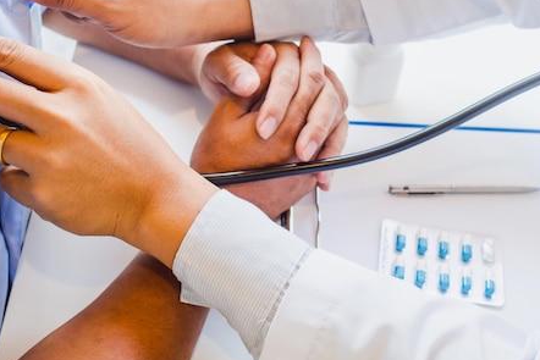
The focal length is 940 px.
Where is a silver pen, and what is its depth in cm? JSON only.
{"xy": [462, 189], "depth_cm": 73.7}
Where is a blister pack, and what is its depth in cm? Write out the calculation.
Location: (444, 261)
Edge pixels: (380, 242), (502, 280)
Span in pixels = sqrt((502 - 380)^2 + (280 - 242)^2) = 128 px
Physical span: about 9.3 cm
Depth = focal length * physical span / span in pixels = 940 * 9.3 / 128 = 68.3 cm
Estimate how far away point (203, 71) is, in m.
0.80
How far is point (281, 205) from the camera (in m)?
0.73
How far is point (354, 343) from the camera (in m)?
0.59
